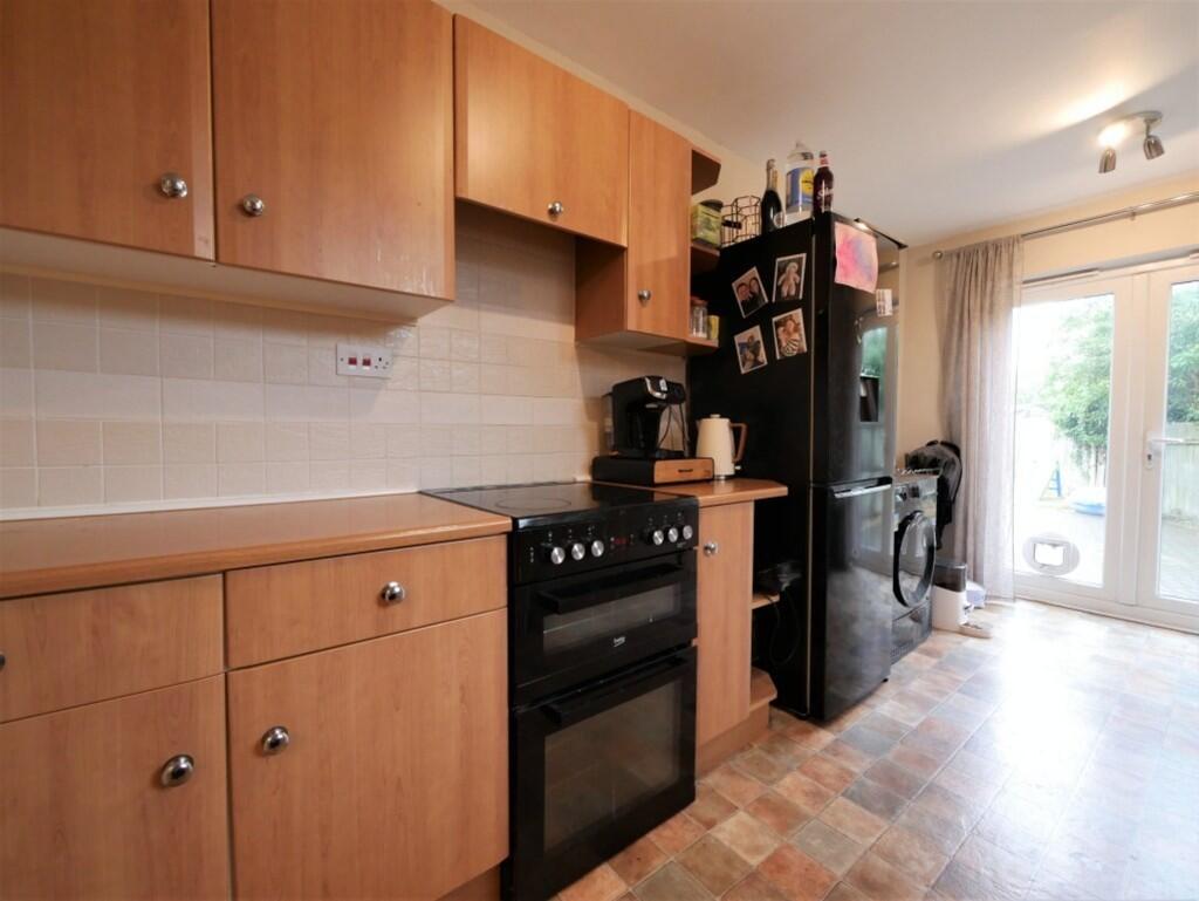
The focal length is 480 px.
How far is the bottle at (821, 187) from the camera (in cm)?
180.5
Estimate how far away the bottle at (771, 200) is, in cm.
196.2
